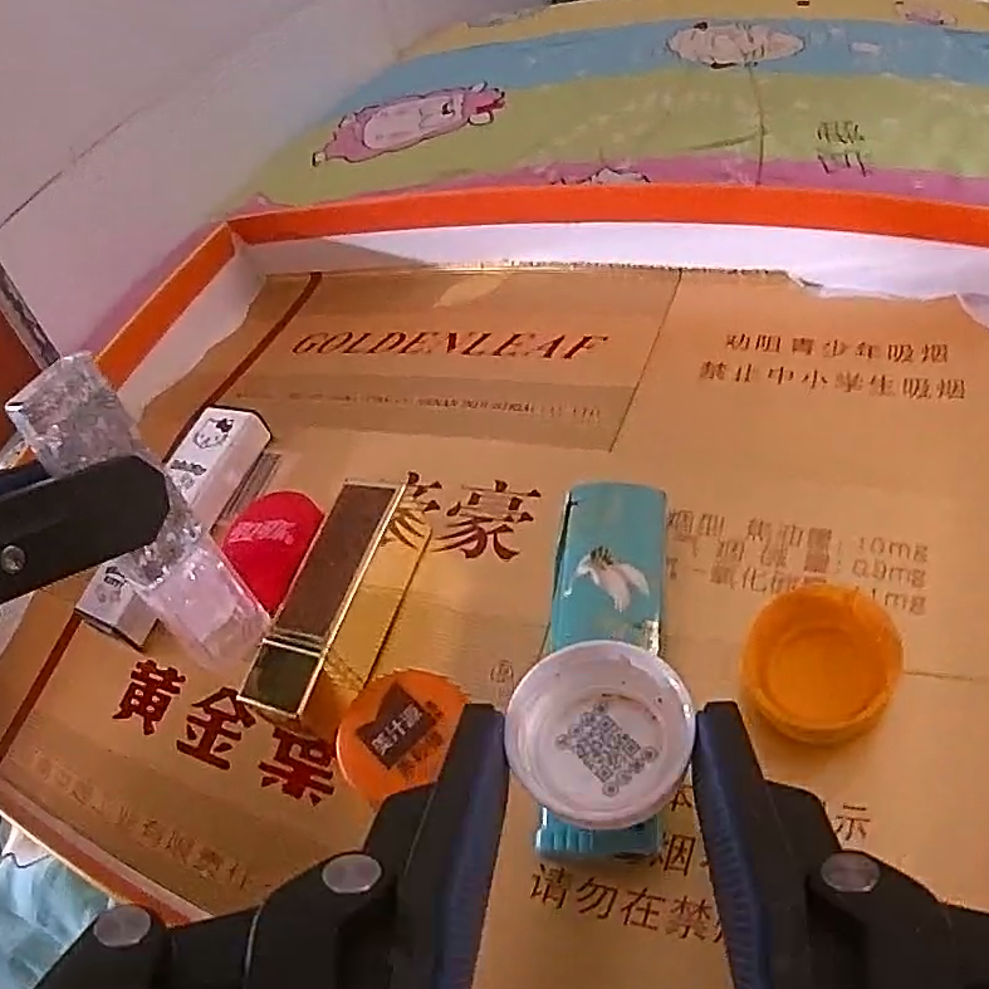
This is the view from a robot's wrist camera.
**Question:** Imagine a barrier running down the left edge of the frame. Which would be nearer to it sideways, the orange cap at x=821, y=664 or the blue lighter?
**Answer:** The blue lighter

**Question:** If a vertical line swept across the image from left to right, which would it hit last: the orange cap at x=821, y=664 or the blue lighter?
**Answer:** The orange cap

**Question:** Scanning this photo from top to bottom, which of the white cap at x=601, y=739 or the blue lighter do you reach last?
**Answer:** The white cap

